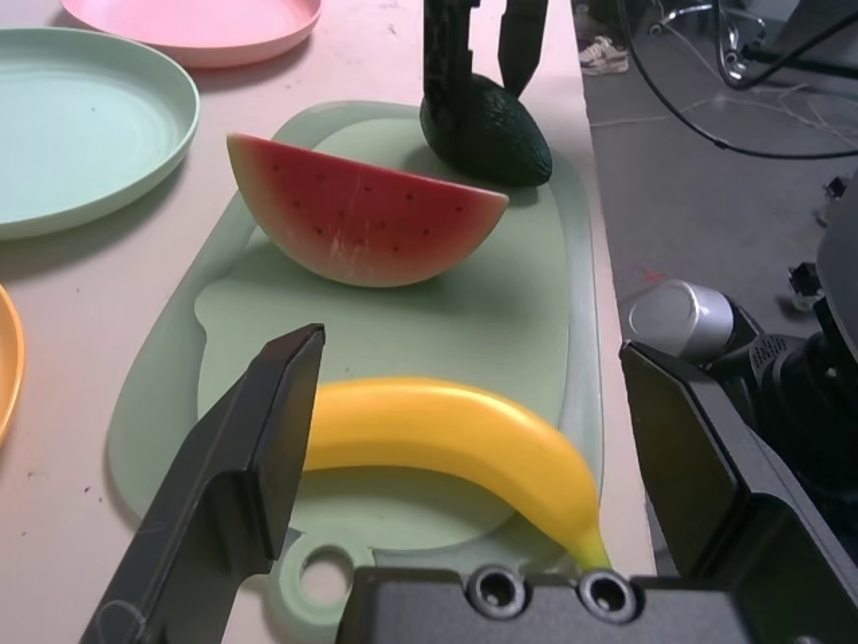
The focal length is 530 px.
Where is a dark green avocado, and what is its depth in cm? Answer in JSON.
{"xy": [499, 146], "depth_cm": 32.8}
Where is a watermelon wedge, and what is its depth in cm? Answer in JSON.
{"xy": [362, 224], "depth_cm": 25.1}
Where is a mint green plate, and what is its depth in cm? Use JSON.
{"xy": [99, 113], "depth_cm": 33.8}
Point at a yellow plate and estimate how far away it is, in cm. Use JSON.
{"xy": [10, 322], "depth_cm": 21.9}
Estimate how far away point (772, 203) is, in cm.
172.8
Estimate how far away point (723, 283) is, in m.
1.469
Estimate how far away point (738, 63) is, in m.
2.367
